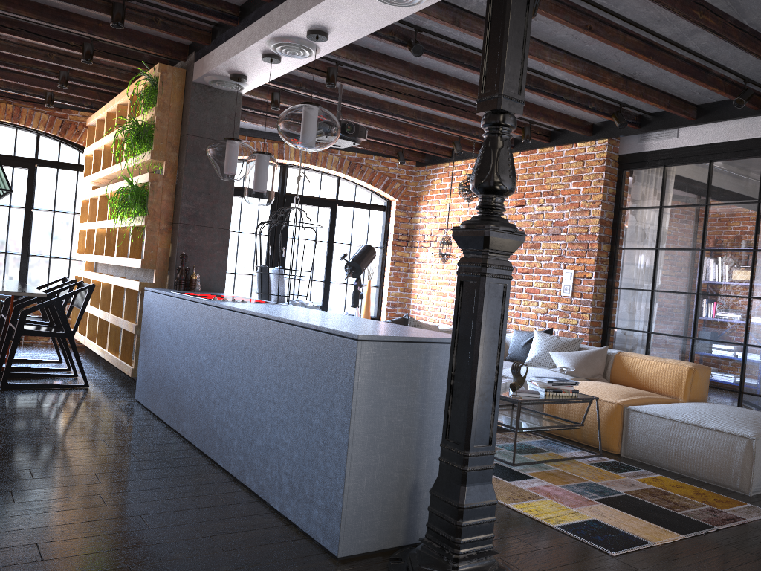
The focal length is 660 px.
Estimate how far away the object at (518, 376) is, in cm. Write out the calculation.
Opposite edges: (519, 361), (517, 391)
True span ≈ 19.0 cm
Apparent span = √((519 - 517)² + (391 - 361)²) = 30 px
Depth = focal length × true span / apparent span = 660 × 19.0 / 30 = 418.0 cm
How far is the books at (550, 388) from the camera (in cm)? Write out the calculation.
Opposite edges: (528, 385), (578, 392)
True span ≈ 33.3 cm
Apparent span = √((578 - 528)² + (392 - 385)²) = 50 px
Depth = focal length × true span / apparent span = 660 × 33.3 / 50 = 439.6 cm
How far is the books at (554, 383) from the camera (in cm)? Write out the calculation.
Opposite edges: (530, 382), (578, 382)
True span ≈ 32.2 cm
Apparent span = 578 - 530 = 48 px
Depth = focal length × true span / apparent span = 660 × 32.2 / 48 = 442.8 cm
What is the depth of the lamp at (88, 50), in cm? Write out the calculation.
Opposite edges: (89, 39), (87, 65)
True span ≈ 19.6 cm
Apparent span = √((89 - 87)² + (65 - 39)²) = 26 px
Depth = focal length × true span / apparent span = 660 × 19.6 / 26 = 497.5 cm
